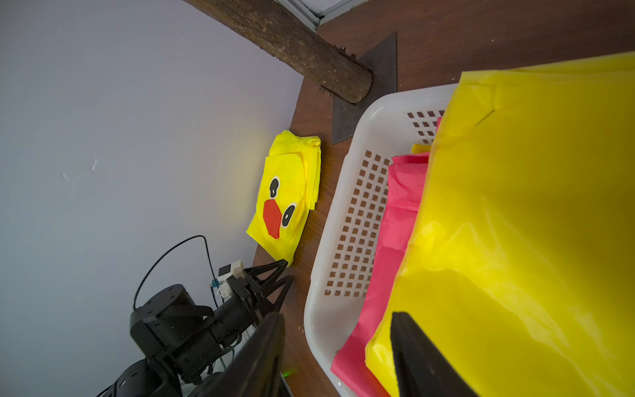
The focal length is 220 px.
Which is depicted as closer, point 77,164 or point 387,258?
point 387,258

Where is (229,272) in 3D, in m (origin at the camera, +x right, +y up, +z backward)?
(-0.182, -0.131, -0.428)

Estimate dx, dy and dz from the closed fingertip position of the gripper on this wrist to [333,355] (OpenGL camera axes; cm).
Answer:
(0.5, -9.6, -13.1)

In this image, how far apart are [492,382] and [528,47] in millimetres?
293

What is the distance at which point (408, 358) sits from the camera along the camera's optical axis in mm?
74

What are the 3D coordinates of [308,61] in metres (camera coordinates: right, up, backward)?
(-0.021, 0.182, -0.312)

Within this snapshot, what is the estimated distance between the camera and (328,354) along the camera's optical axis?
228mm

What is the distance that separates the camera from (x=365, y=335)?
214mm

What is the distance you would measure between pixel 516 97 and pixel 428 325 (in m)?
0.148

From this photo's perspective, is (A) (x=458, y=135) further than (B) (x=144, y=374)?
No

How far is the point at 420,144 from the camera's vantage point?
0.245m

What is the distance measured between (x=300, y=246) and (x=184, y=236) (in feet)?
1.035

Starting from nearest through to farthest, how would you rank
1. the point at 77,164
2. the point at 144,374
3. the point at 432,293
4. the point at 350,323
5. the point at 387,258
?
1. the point at 432,293
2. the point at 387,258
3. the point at 350,323
4. the point at 144,374
5. the point at 77,164

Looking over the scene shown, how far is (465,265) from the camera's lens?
15.5cm

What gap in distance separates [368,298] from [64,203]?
0.577m

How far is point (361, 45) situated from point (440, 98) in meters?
0.321

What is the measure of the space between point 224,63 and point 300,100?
18.7cm

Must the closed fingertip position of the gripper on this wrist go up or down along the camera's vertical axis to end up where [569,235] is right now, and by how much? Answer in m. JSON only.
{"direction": "up", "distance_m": 0.034}

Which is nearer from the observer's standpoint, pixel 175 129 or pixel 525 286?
pixel 525 286

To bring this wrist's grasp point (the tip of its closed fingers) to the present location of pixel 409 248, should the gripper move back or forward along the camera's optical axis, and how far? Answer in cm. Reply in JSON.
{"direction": "forward", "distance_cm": 8.9}

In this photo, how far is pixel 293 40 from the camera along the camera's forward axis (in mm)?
289

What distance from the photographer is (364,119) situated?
0.786ft

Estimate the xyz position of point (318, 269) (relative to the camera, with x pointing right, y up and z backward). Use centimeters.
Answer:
(-0.5, -7.4, -25.5)

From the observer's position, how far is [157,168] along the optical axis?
0.487 meters

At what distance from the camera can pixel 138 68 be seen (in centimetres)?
42.8

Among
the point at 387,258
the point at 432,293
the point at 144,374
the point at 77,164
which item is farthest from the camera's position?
the point at 77,164

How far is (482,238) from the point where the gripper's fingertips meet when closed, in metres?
0.115
